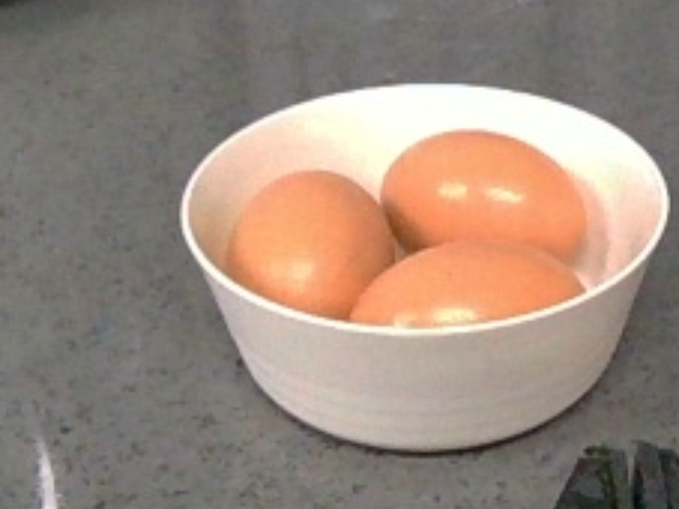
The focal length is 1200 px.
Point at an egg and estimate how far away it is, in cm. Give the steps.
Location: (459, 184)
Edge pixels: (381, 186), (581, 198)
Size in the image = √((581 − 381)² + (198 − 186)²) = 200 px
Actual size ≈ 5.5 cm
Depth = focal length × actual size / size in the image = 1200 × 5.5 / 200 = 33.0 cm
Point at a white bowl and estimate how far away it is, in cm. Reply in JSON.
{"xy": [459, 387], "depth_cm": 25.8}
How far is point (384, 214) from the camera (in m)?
0.314
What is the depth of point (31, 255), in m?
0.355
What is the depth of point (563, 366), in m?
0.270
